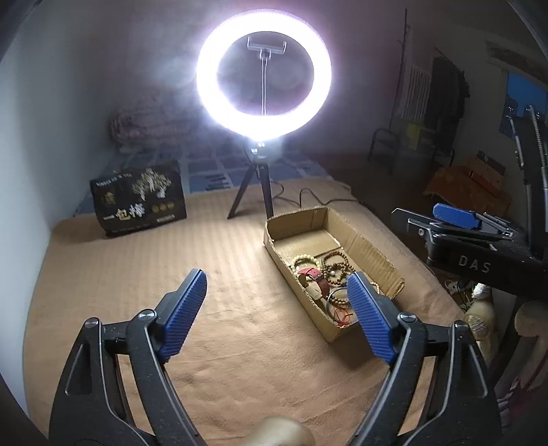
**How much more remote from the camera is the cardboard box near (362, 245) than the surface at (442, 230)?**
roughly 30.3 cm

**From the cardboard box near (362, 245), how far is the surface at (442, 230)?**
roughly 31.6 cm

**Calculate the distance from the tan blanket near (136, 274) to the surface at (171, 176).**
roughly 23.7 cm

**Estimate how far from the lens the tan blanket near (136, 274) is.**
roughly 35.1 cm

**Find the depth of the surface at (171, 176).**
roughly 45.2 cm

